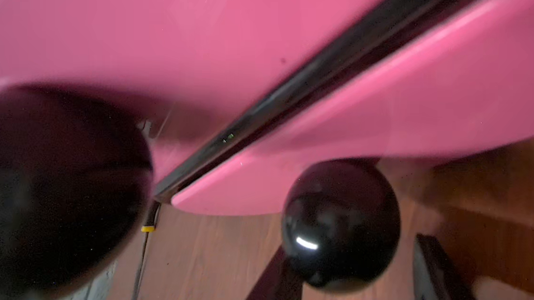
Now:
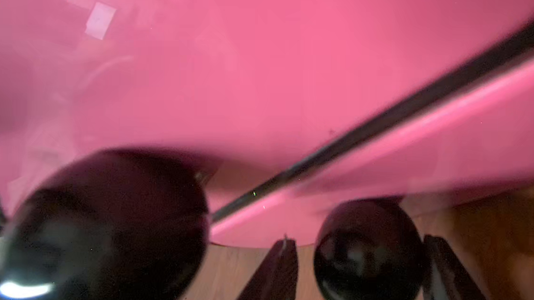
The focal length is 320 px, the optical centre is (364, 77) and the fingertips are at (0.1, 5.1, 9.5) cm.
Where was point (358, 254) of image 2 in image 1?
[330, 218]
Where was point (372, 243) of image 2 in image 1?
[345, 206]
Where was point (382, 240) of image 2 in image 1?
[356, 202]
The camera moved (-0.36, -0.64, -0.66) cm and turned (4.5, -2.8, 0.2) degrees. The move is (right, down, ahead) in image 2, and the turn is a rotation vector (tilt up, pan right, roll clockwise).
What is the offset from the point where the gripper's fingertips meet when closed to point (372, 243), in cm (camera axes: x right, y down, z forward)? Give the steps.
Match in image 1: (345, 206)
Lens distortion: small, but non-square pixels can throw off triangulation
Depth by eye ≈ 7.9 cm
Right of the camera ≈ 0.2 cm
Down from the camera ≈ 3.8 cm
From the fingertips = (right, down, depth) − fingertips = (0.2, 3.8, 7.9) − (0.1, 5.1, 9.5) = (0.1, -1.3, -1.6) cm
Between the fingers? no
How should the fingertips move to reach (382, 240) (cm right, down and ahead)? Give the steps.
Match in image 1: (356, 202)
Lens distortion: small, but non-square pixels can throw off triangulation
Depth by eye ≈ 8.0 cm
Right of the camera ≈ 0.4 cm
Down from the camera ≈ 3.8 cm
From the fingertips = (right, down, depth) − fingertips = (0.4, 3.8, 8.0) − (0.1, 5.1, 9.5) = (0.3, -1.3, -1.5) cm
Between the fingers? no
